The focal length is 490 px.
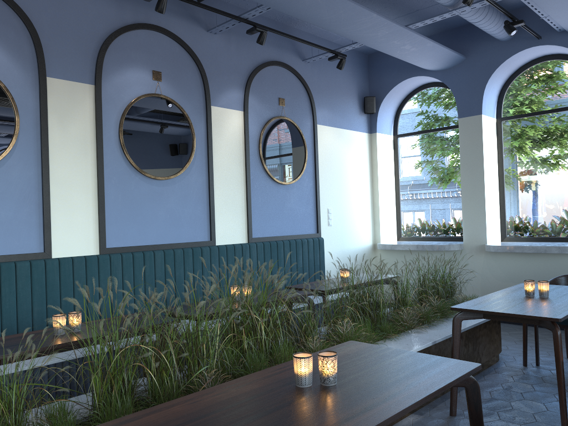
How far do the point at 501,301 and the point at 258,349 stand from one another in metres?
1.87

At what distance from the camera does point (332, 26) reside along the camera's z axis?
5.08 meters

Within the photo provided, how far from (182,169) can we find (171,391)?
10.1ft

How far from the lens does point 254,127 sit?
19.1 ft

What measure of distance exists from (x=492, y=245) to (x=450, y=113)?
2.19 metres

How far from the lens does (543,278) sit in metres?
5.90

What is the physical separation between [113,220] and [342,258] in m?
3.47

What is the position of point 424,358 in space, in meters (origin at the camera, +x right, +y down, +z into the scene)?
(0.64, 0.66, 2.24)

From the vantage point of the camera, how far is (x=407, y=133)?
7.67 meters

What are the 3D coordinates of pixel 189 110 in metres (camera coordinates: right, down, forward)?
(-0.99, -1.08, 5.18)

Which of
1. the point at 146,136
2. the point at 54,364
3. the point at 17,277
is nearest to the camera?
the point at 54,364

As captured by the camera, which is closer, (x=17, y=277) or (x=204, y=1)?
(x=17, y=277)

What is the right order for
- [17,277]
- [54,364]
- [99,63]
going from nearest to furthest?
[54,364]
[17,277]
[99,63]

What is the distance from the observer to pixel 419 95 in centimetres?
755

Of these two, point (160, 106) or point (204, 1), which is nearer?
point (160, 106)

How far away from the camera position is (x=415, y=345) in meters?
3.52

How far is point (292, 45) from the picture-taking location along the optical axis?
636 cm

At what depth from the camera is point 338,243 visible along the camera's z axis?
6914mm

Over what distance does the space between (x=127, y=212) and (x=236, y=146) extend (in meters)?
1.56

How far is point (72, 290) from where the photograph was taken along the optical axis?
4.17 m

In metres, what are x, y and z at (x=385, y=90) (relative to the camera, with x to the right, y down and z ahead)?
(1.53, -1.84, 7.39)

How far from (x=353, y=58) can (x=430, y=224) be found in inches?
108
